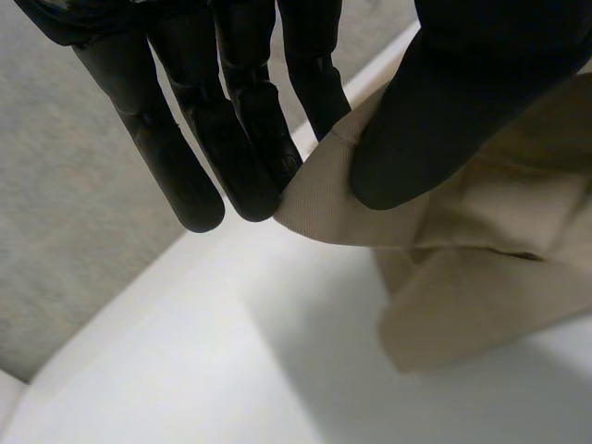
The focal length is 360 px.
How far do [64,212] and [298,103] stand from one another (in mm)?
373

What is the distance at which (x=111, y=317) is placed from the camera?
46.6cm

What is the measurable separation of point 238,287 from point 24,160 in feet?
1.20

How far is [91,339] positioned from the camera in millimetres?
456

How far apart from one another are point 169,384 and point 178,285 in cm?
15.3

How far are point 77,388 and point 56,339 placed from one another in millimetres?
202

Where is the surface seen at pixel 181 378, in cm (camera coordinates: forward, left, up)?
(25.0, 8.0, -10.7)

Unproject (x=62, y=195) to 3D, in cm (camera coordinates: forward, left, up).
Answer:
(48.3, 31.4, 4.0)

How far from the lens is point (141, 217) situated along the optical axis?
525 millimetres

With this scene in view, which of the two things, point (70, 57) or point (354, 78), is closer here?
point (70, 57)

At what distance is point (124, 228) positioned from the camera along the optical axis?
51.9 centimetres

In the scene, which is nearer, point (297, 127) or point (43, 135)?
point (43, 135)

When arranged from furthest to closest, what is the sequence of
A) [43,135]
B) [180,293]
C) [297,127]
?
[297,127]
[43,135]
[180,293]

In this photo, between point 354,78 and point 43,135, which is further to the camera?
point 354,78

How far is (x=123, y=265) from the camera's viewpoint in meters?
0.53

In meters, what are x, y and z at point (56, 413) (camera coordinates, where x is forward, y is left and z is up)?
(0.344, 0.229, -0.180)

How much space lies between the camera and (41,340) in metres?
0.51

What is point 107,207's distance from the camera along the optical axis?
0.51m

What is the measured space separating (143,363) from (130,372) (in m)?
0.01

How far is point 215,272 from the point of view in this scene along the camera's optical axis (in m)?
0.35

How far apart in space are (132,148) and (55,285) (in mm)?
219

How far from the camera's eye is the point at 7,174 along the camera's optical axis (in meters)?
0.46

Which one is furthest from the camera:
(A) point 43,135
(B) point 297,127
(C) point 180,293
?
(B) point 297,127
